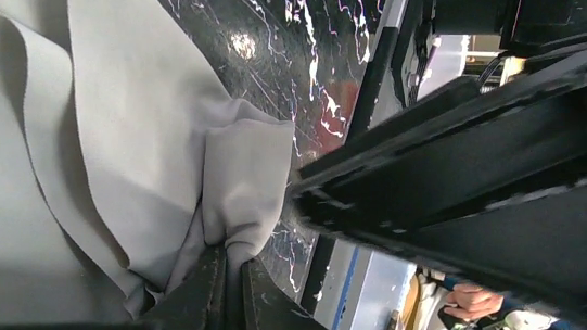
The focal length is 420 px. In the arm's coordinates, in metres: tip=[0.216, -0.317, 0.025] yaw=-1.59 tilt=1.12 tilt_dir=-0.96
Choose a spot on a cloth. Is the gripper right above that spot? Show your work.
Cloth: pixel (74, 146)
Going straight down, the gripper lands at: (201, 249)
Gap right in the image ≈ -0.053 m
Gap up in the image ≈ 0.046 m
Image right, in the arm's axes = (cos(yaw), sin(yaw)) = (cos(-1.59), sin(-1.59)) = (-0.019, -1.000)
Image up, in the arm's axes = (-sin(yaw), cos(yaw)) = (1.000, -0.019)
Move = gap right × image right + gap up × image up = -0.053 × (-0.019, -1.000) + 0.046 × (1.000, -0.019) = (0.047, 0.052) m
Goal = tip + move = (0.216, -0.317) + (0.047, 0.052) = (0.263, -0.265) m
Distance to move = √(0.047² + 0.052²) = 0.070 m
Lined up (within 0.02 m)? 0.070 ≥ 0.02, so no
